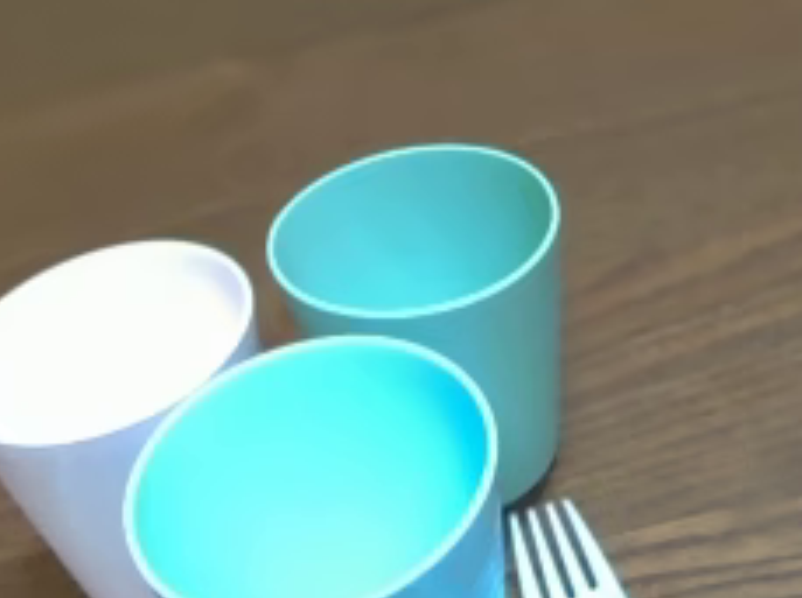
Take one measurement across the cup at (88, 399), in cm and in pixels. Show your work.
Physical size ≈ 7.7 cm
Edge pixels: (47, 540), (136, 242)
Apparent size = √((136 − 47)² + (540 − 242)²) = 311 px
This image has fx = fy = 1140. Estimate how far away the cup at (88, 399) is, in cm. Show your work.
Depth = focal length × physical size / apparent size = 1140 × 7.7 / 311 = 28.2 cm
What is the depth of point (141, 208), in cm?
49.5
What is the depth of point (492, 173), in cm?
30.9
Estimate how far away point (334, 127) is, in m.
0.53
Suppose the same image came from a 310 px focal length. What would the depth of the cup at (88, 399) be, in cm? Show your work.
Depth = focal length × physical size / apparent size = 310 × 7.7 / 311 = 7.7 cm
